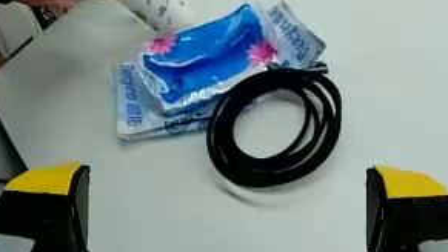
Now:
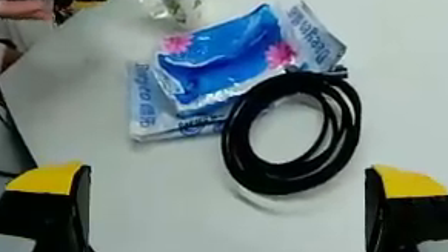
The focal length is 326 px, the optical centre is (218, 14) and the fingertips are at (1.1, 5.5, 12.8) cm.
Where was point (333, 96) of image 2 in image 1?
[314, 92]
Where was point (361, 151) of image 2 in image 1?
[342, 144]
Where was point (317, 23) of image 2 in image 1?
[297, 22]
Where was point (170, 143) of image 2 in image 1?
[156, 141]
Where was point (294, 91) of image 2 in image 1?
[276, 87]
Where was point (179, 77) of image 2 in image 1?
[164, 77]
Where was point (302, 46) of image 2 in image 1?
[283, 44]
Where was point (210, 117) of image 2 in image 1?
[195, 115]
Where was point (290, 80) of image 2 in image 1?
[272, 77]
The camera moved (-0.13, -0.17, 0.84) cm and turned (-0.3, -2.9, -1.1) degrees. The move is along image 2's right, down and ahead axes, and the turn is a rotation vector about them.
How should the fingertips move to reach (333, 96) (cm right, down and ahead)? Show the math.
In image 1: (314, 92)
Lens distortion: too large to triangulate
Estimated depth ≈ 24.6 cm
Right of the camera ≈ 9.2 cm
Down from the camera ≈ 6.6 cm
Offset = (right, down, depth) - fingertips = (9.2, 6.6, 24.6) - (1.1, 5.5, 12.8) = (8.1, 1.1, 11.8) cm
Would closing now pinch that exact spot? no
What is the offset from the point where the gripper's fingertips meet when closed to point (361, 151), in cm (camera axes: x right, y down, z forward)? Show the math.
In image 1: (342, 144)
Lens distortion: too large to triangulate
Estimated depth ≈ 21.5 cm
Right of the camera ≈ 10.8 cm
Down from the camera ≈ 10.4 cm
Offset = (right, down, depth) - fingertips = (10.8, 10.4, 21.5) - (1.1, 5.5, 12.8) = (9.7, 4.9, 8.7) cm
Would closing now pinch that exact spot? no
